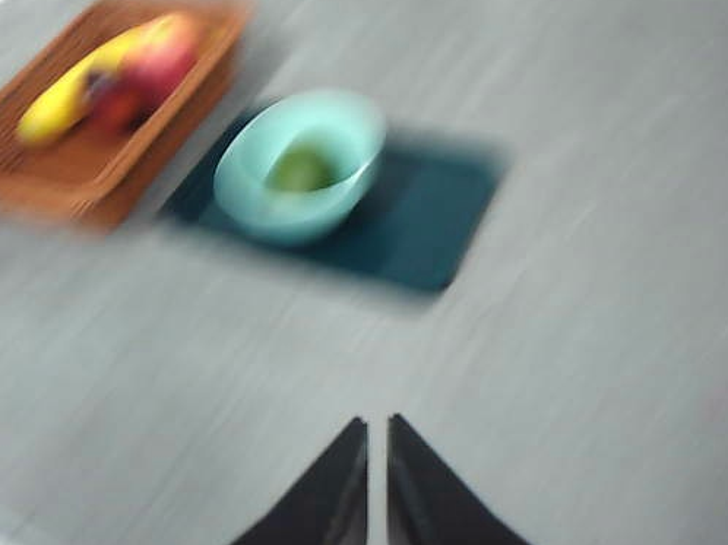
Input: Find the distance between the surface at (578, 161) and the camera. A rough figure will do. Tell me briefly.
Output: Roughly 57 cm.
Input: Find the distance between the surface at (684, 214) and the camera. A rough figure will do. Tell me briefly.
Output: Roughly 51 cm.
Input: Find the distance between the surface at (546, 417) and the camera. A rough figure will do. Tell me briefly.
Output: Roughly 42 cm.
